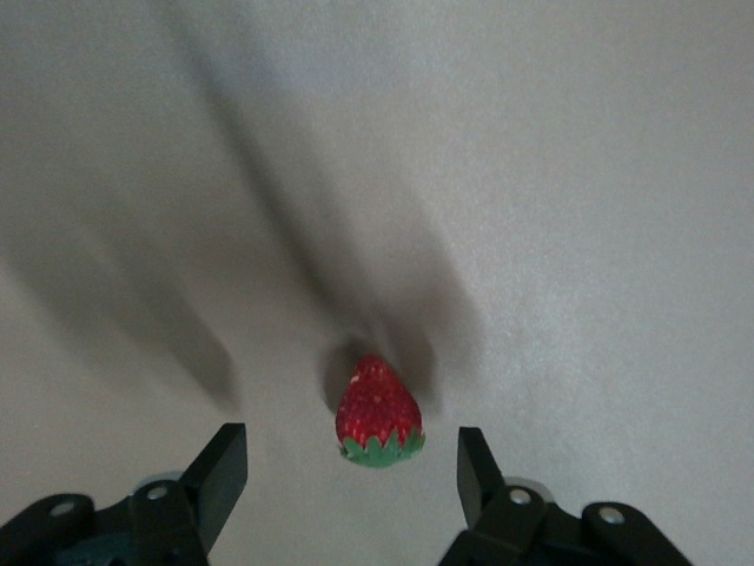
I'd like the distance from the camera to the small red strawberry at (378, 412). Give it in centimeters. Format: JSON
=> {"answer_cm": 14.8}
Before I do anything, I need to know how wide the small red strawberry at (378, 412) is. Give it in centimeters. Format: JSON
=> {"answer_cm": 2.8}
